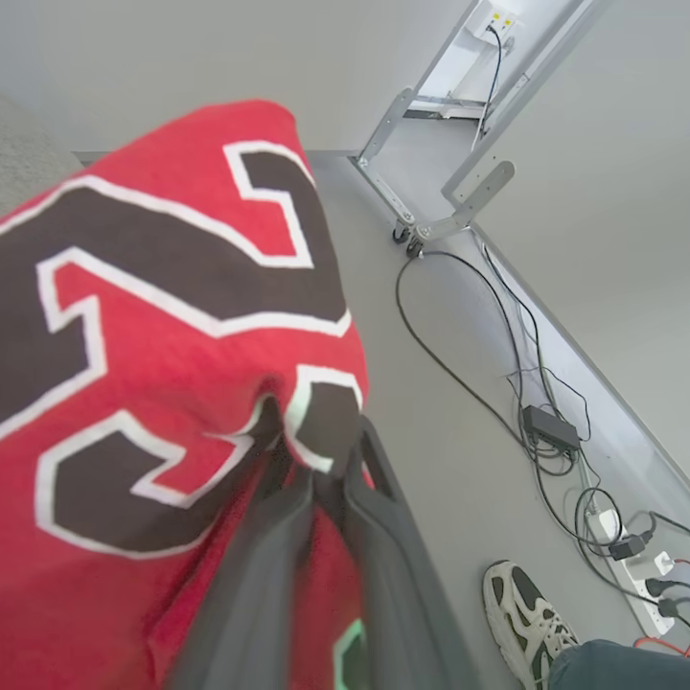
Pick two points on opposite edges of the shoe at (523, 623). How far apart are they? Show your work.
Real size ≈ 9.0 cm
Edges: (497, 644), (550, 604)
Size in the image = √((550 − 497)² + (644 − 604)²) = 66 px
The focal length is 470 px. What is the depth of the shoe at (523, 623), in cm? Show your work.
Distance = focal length × real size ÷ size in the image = 470 × 9.0 ÷ 66 = 64.1 cm
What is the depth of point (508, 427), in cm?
88.2
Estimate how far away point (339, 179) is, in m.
1.082
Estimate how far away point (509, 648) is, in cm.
61.3
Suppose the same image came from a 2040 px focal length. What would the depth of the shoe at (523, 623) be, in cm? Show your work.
Distance = focal length × real size ÷ size in the image = 2040 × 9.0 ÷ 66 = 278.2 cm
